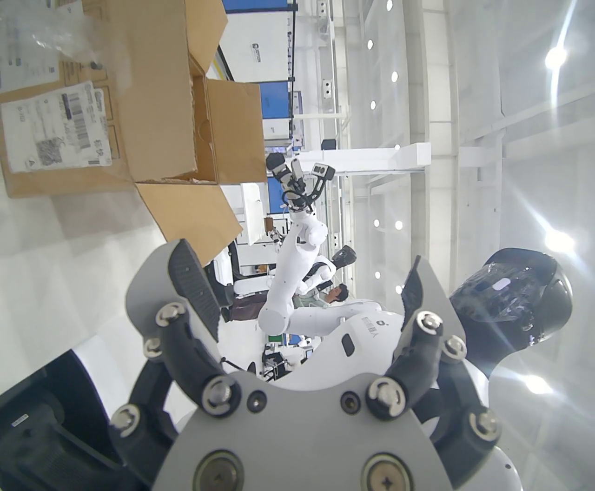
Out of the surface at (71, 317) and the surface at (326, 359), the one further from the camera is the surface at (326, 359).
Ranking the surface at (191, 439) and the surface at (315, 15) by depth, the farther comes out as the surface at (315, 15).
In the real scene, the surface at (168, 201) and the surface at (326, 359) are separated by 40.7cm, point to point.
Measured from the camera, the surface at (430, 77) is 428.8cm away.
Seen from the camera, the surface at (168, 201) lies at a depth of 28.1cm.
